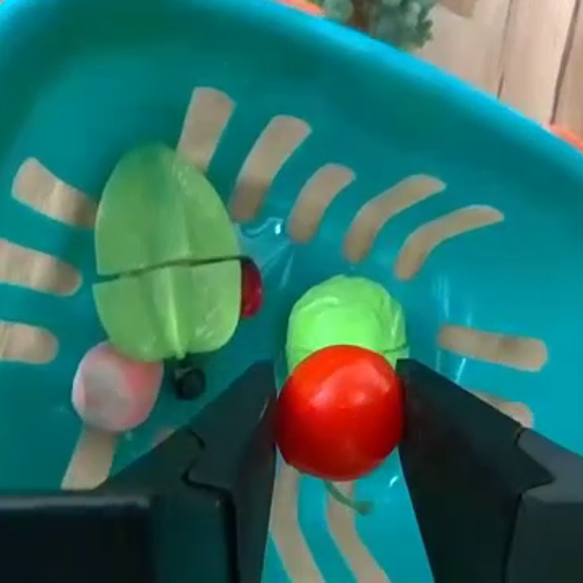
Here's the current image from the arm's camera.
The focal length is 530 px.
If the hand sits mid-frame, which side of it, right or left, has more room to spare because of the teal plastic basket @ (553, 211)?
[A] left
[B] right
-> [A]
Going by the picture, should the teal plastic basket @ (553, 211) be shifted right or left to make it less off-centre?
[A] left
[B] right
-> [A]
